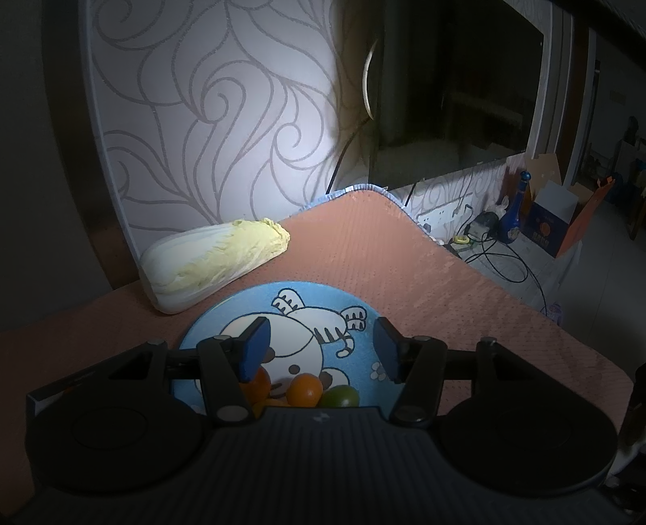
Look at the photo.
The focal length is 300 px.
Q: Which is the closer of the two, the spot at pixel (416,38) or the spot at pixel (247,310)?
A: the spot at pixel (247,310)
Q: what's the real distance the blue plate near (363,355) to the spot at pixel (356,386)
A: 34 millimeters
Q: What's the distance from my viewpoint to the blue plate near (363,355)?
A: 279 millimeters
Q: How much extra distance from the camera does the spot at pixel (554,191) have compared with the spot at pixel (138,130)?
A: 632 millimeters
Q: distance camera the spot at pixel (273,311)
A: 321 millimeters
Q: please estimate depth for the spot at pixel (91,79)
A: 268 millimeters
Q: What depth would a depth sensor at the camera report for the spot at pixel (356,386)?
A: 255 millimeters
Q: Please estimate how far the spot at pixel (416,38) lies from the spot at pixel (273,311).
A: 535 millimeters
